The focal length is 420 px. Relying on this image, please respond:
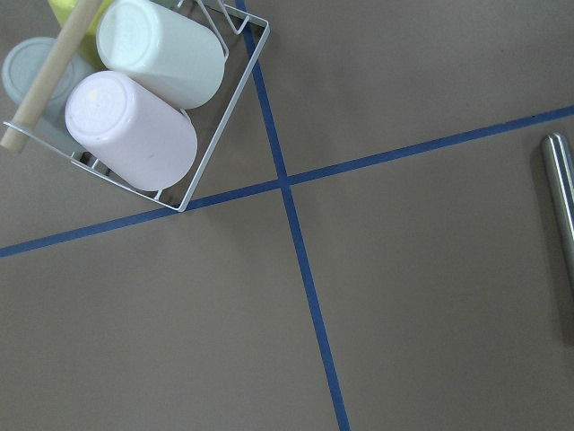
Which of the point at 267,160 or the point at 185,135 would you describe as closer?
the point at 185,135

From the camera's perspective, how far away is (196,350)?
41.6cm

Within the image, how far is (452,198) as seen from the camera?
419 millimetres

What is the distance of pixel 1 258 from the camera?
1.461 ft

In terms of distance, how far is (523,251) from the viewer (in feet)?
1.336

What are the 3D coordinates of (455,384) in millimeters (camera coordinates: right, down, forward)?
(159, 158, 394)

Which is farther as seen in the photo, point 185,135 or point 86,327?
point 86,327

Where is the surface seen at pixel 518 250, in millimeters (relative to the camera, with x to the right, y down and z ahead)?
(226, 31, 408)

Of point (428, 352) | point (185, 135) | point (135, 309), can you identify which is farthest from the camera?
point (135, 309)

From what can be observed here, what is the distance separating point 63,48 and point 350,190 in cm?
27.5

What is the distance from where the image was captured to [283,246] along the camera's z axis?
0.425 metres

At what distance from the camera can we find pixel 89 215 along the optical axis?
0.445 m

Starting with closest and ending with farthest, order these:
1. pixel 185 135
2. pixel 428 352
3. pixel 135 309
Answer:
pixel 185 135 → pixel 428 352 → pixel 135 309

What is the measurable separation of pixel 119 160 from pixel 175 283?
6.51 inches

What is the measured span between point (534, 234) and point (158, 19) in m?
0.386

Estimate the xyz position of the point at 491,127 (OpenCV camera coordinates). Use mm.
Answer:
(210, -93, 427)

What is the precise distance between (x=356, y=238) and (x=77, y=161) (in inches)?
11.79

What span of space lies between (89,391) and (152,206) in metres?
0.196

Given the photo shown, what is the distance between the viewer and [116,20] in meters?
0.298

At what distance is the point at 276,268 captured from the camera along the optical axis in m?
0.422

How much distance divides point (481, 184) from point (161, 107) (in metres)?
0.312

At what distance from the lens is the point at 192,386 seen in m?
0.411

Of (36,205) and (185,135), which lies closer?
(185,135)
